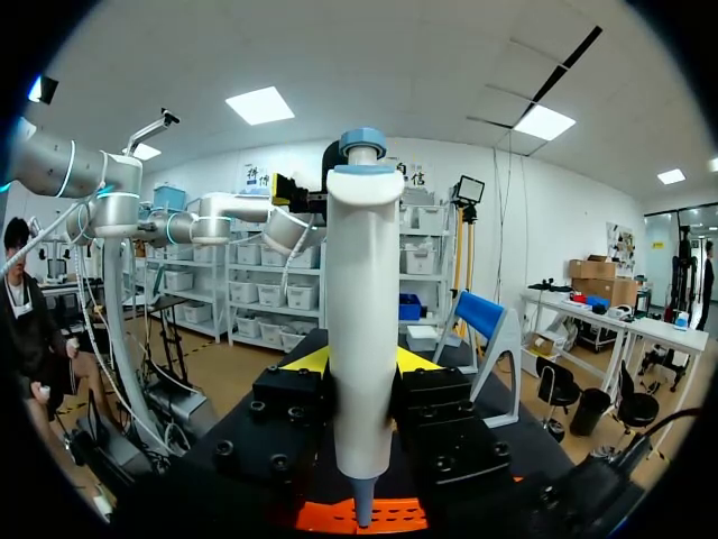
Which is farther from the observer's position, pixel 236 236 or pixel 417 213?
pixel 236 236

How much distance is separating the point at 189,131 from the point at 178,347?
8.636ft

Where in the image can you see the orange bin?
(393, 517)

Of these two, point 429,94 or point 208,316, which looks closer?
point 429,94

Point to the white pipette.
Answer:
(361, 326)

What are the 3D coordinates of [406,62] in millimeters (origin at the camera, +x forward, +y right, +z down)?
(1349, 339, -1578)

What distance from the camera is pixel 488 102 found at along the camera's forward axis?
1.672 metres

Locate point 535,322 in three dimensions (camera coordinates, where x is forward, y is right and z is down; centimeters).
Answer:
(227.5, 211.1, 74.2)

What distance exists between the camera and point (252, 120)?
2143mm

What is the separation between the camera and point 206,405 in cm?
89.4

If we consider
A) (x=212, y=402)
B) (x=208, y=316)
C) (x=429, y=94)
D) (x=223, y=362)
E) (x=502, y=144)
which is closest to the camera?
(x=212, y=402)

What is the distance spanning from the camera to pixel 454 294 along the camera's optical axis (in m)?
1.975

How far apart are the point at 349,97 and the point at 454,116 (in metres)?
1.124

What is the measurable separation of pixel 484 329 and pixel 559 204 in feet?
11.332

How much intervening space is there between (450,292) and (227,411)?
210.4 cm

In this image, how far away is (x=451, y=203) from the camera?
2.116 m

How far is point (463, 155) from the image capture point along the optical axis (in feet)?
8.590

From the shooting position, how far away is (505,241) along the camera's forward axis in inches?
102.02

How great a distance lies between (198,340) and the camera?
227.9cm
